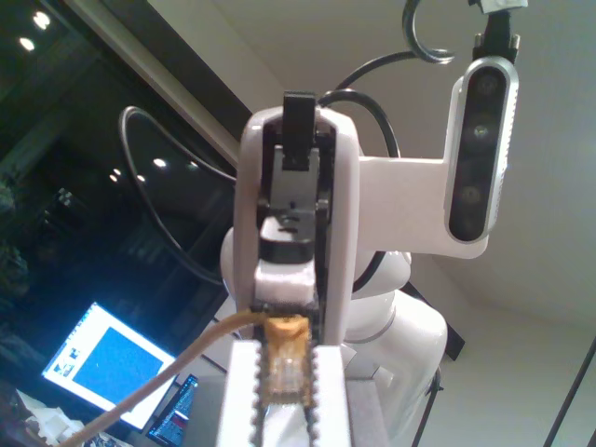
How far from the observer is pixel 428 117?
97.23 inches

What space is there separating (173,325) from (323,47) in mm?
1565

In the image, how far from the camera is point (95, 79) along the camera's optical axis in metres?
2.763

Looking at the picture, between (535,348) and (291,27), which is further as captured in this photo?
(535,348)

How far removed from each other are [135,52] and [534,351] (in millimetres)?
2531

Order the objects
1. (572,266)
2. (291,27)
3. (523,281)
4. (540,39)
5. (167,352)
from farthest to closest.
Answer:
(523,281) → (572,266) → (291,27) → (167,352) → (540,39)

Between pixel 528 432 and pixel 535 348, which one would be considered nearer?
pixel 528 432

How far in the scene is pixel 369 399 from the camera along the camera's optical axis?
0.124m

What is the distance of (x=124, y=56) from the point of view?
8.713ft

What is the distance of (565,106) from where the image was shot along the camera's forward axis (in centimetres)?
203.6

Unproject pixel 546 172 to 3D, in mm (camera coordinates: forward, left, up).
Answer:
(2343, -1011, 225)

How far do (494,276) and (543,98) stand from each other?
135.8cm

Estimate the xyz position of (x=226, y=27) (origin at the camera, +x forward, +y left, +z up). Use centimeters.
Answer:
(265.8, 33.6, 93.1)

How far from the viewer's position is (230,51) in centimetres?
266.4

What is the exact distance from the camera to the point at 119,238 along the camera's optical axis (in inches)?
112.15

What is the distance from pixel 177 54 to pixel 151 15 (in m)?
0.203

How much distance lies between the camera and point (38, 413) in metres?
1.584

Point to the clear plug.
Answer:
(283, 363)
